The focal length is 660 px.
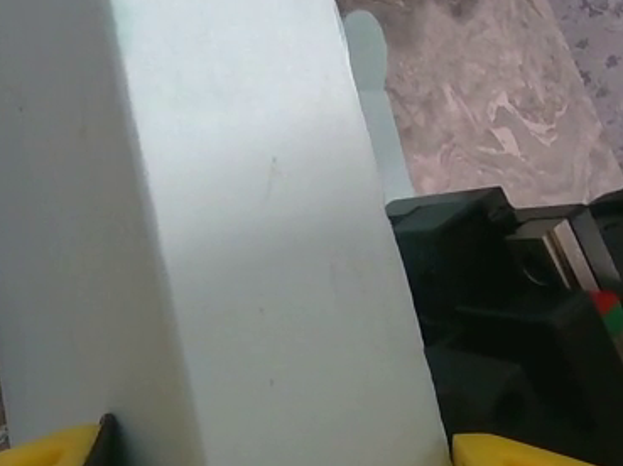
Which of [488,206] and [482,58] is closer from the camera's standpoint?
[488,206]

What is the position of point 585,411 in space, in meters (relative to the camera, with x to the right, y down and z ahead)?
(0.041, 0.027, 0.103)

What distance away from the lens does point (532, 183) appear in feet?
1.454

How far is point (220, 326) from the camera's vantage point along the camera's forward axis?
2.91 inches

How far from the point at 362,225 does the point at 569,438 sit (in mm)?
51

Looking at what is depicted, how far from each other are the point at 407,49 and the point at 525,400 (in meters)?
0.280

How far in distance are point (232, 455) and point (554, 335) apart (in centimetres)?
5.4

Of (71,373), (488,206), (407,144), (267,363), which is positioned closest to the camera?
(267,363)

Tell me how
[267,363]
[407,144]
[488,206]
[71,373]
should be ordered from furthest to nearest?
[407,144]
[488,206]
[71,373]
[267,363]

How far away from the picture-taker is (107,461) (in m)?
0.083

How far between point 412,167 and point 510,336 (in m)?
0.224

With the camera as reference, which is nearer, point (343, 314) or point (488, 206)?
point (343, 314)

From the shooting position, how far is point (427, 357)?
0.119m

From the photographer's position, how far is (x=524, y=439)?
105 millimetres

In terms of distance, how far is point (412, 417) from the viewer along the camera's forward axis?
0.085 m

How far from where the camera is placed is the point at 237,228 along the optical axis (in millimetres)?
78

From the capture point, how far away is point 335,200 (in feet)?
0.282

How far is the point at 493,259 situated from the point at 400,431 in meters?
0.048

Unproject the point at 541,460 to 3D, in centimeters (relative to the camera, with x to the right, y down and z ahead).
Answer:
(2.7, 2.7, 8.1)

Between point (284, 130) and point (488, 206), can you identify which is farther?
point (488, 206)

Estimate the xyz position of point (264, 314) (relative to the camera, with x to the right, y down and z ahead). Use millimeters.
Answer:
(-6, 9, 77)

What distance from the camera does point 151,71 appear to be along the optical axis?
77mm
